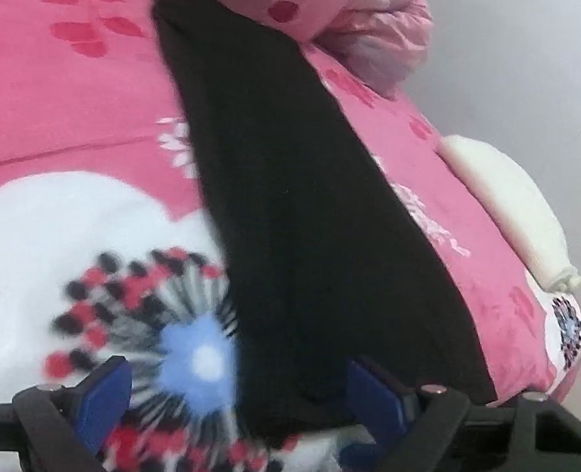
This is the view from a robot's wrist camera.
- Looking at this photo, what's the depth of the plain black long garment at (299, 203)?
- 32.3cm or so.
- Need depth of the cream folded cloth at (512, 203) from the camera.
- 66.9cm.
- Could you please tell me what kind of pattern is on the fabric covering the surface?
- It has a floral pattern, including a large flower with a blue center.
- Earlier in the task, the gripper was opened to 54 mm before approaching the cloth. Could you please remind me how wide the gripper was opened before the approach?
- 54 mm.
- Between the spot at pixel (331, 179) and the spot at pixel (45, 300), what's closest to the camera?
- The spot at pixel (45, 300) is closer to the camera.
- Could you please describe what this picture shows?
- A long black piece of cloth lies on pink and white flowered fabric, with a whitish padded-looking item at the right and blue-tipped gripper parts along the bottom edge.
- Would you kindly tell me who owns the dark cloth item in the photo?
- I'm sorry, but the photo can't tell me who owns it.
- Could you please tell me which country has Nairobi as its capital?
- Nairobi is the capital of Kenya.
